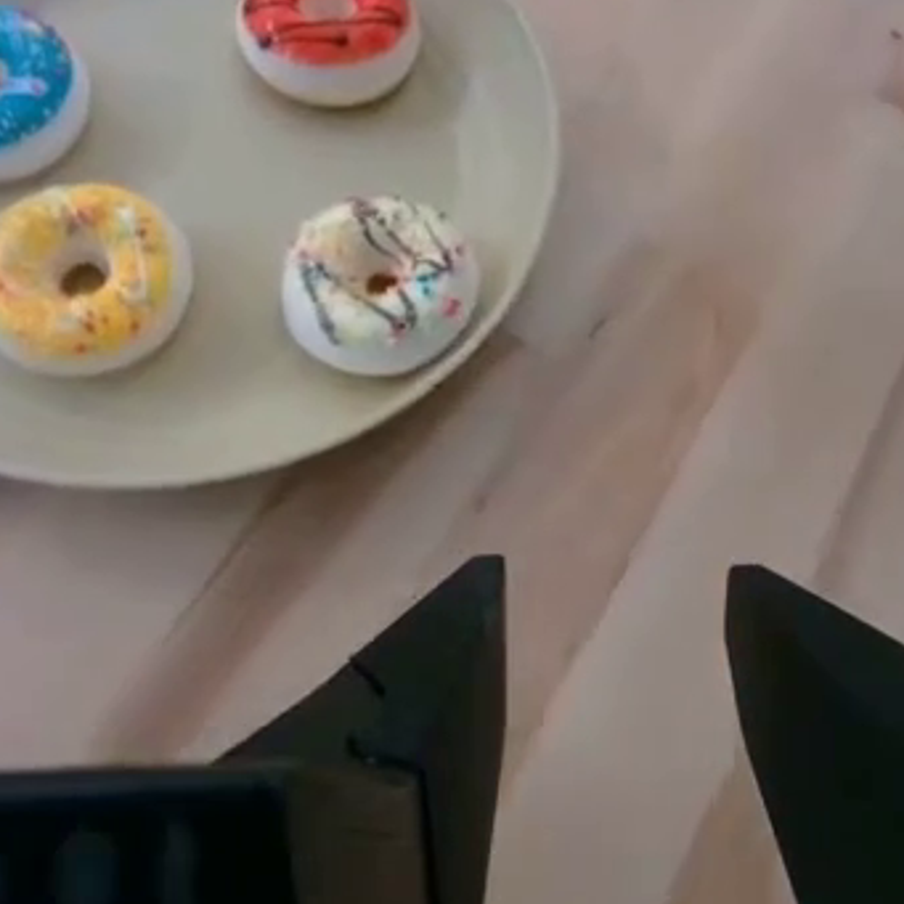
If I draw an arrow from the gripper to the red donut @ (327, 25), does it point left or right?
Left.

If objects in the photo were listed from top to bottom, which of the red donut @ (327, 25) or the yellow donut @ (80, 271) would come later?
The yellow donut.

In image terms, which way, right or left, should the gripper shift to go from the red donut @ (327, 25) over to the yellow donut @ (80, 271)?
Left.

